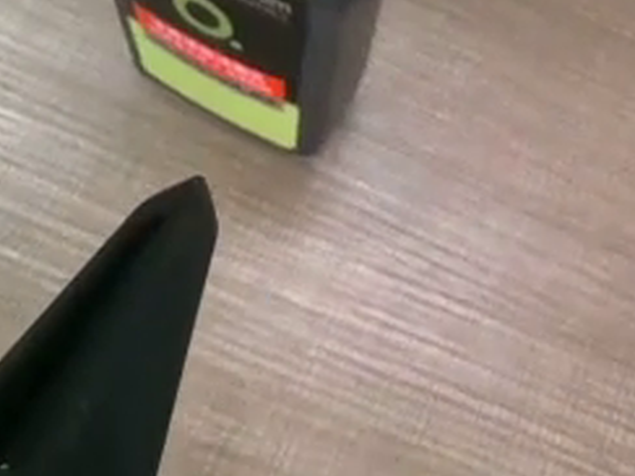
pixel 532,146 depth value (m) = 0.27
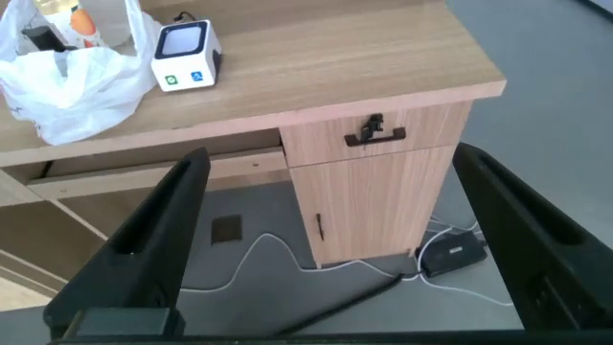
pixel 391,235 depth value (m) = 0.94
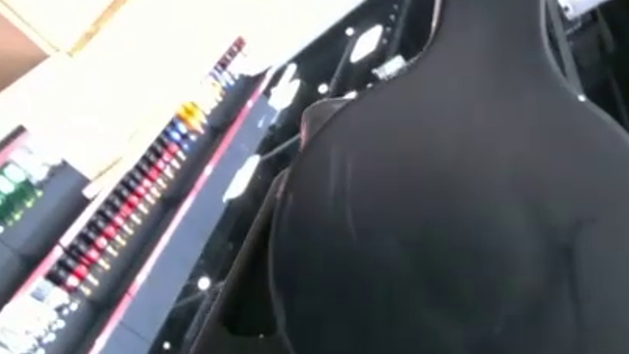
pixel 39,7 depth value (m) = 0.80
